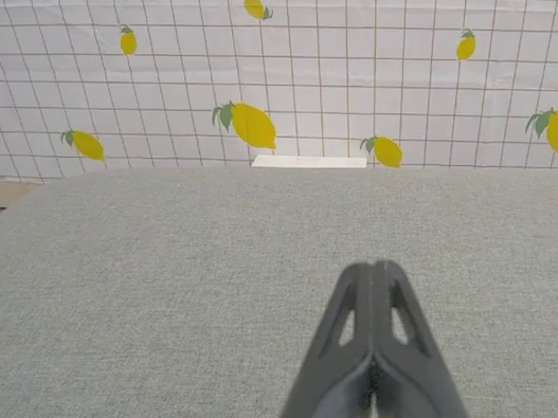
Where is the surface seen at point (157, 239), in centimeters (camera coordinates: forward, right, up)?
(39.8, -8.9, -2.3)

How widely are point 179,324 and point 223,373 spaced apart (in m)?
0.052

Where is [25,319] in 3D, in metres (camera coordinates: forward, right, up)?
(0.342, -0.158, -0.070)

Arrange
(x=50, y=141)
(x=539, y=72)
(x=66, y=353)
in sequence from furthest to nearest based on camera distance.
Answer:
1. (x=50, y=141)
2. (x=539, y=72)
3. (x=66, y=353)

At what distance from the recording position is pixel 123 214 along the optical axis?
0.445 meters

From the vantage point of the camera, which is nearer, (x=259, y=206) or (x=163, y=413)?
(x=163, y=413)

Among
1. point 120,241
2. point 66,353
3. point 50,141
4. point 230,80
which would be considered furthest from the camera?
point 50,141

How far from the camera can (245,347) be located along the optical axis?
0.948 ft

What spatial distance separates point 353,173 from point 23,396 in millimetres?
312

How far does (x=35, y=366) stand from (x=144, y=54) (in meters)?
0.784

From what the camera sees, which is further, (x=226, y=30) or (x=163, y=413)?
(x=226, y=30)

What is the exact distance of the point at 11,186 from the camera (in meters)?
1.198

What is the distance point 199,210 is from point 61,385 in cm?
18.3

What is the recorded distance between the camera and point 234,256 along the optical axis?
1.202 feet

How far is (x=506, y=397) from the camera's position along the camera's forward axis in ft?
0.779

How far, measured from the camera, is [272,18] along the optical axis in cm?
91.0

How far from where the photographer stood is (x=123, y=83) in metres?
1.025

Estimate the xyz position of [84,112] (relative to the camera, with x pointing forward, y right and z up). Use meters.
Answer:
(1.072, -0.373, 0.186)

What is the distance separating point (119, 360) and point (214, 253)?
10.3 centimetres

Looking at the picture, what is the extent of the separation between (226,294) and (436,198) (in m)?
0.196

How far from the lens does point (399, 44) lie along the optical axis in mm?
893

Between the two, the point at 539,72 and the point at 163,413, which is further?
the point at 539,72

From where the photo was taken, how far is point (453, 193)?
0.428m
